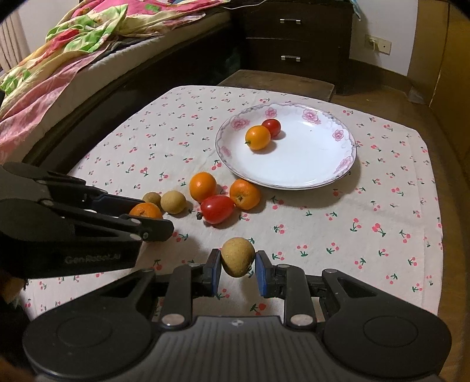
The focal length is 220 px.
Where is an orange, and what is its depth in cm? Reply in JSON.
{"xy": [245, 195], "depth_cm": 23.1}
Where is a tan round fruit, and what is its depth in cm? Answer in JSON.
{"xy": [237, 251], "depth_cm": 13.7}
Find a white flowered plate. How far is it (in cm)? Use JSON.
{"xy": [314, 149], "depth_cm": 28.8}
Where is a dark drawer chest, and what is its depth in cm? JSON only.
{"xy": [302, 37], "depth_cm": 75.2}
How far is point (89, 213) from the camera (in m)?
0.110
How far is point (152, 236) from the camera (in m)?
0.162
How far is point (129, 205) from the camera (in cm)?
18.2
